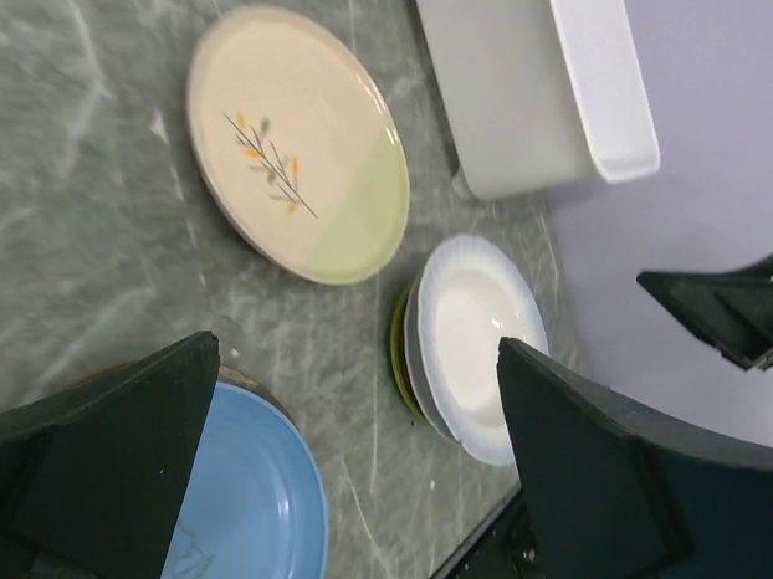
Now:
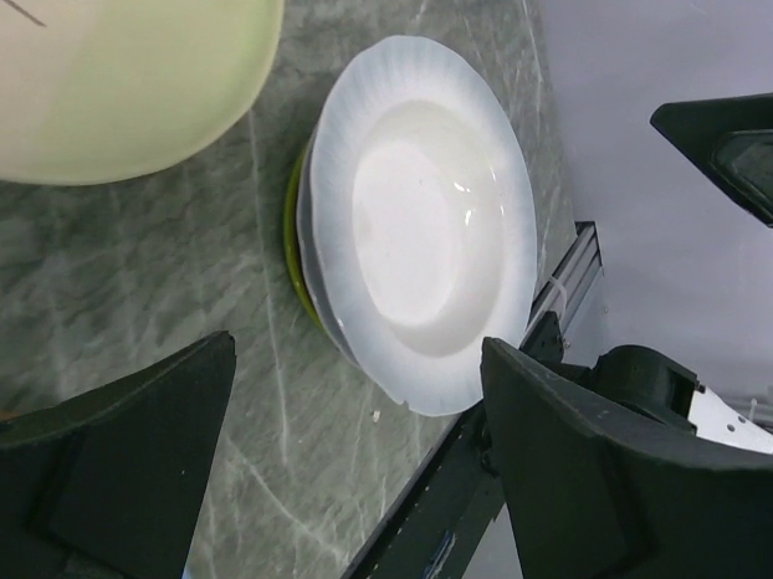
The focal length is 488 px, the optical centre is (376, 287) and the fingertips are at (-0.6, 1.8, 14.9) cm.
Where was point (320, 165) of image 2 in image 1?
[422, 292]
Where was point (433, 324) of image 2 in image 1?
[478, 411]
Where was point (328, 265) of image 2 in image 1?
[424, 343]
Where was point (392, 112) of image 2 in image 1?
[458, 274]
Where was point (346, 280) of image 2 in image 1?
[431, 355]
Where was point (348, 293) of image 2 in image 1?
[432, 363]
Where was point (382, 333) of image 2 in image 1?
[448, 394]
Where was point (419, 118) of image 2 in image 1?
[472, 280]
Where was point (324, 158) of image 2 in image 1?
[425, 289]
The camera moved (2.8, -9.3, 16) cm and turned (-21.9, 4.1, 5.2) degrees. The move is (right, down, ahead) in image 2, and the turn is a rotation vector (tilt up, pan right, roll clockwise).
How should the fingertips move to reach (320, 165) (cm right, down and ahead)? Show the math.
In image 1: (422, 292)
Lens distortion: small
With the camera's turn undone = (422, 292) rotated by (21.9, -4.1, -5.2) degrees = (380, 94)
Disparity in y = 94 - 165 = -71 px
Pixels from centre = 94 - 287 = -193 px
Depth = (focal length * move down - pixels from centre * move ahead) / disparity = (488 * (-9.3) - (-193) * 16) / (-71) = (-4538.4 - (-3088)) / (-71) = -1450.4 / (-71) = 20.4 cm
Right of the camera = (x - centre x) * depth / focal length = (320 - 376) * 20.4 / 488 = -2.3 cm
Down from the camera = (y - centre y) * depth / focal length = (165 - 287) * 20.4 / 488 = -5.1 cm
Offset = (right, down, depth) - fingertips = (-2.3, -5.1, 20.4) - (-0.6, 1.8, 14.9) = (-1.7, -6.9, 5.5) cm
Between the fingers? no
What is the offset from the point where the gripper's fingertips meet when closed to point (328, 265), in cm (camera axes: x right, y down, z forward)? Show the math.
In image 1: (424, 343)
Lens distortion: small
With the camera's turn undone = (424, 343) rotated by (21.9, -4.1, -5.2) degrees = (386, 150)
Disparity in y = 150 - 265 = -115 px
Pixels from centre = 150 - 287 = -137 px
Depth = (focal length * move down - pixels from centre * move ahead) / disparity = (488 * (-9.3) - (-137) * 16) / (-115) = (-4538.4 - (-2192)) / (-115) = -2346.4 / (-115) = 20.4 cm
Right of the camera = (x - centre x) * depth / focal length = (328 - 376) * 20.4 / 488 = -2.0 cm
Down from the camera = (y - centre y) * depth / focal length = (265 - 287) * 20.4 / 488 = -0.9 cm
Offset = (right, down, depth) - fingertips = (-2.0, -0.9, 20.4) - (-0.6, 1.8, 14.9) = (-1.4, -2.7, 5.5) cm
Between the fingers? no
